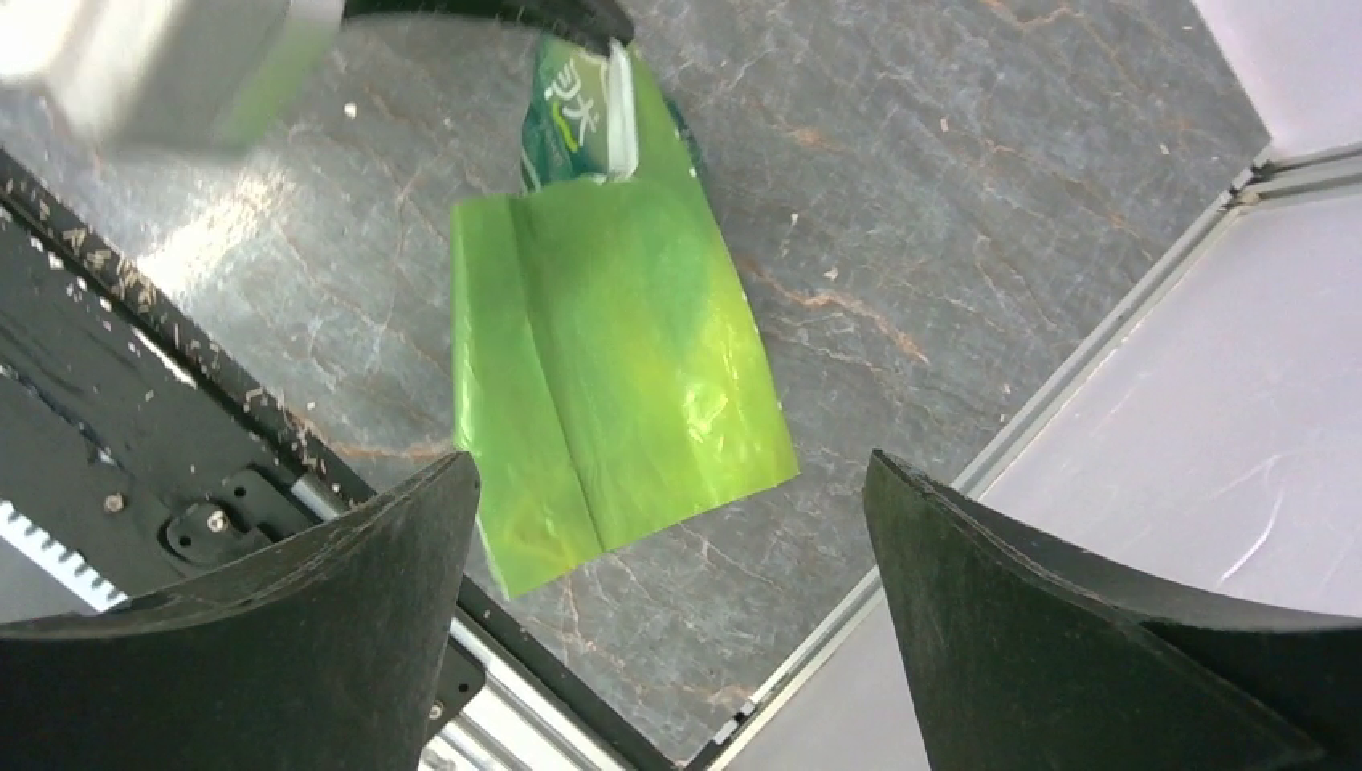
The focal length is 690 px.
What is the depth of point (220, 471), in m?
0.404
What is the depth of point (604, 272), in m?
0.236
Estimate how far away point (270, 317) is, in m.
0.406
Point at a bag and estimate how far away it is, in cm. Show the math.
Position in the image: (611, 355)
Endpoints: (451, 343), (728, 251)
Apparent size = sqrt((728 - 451)^2 + (343 - 251)^2) = 292 px
Actual size: about 10.2 cm
Depth = focal length * actual size / apparent size = 690 * 10.2 / 292 = 24.1 cm
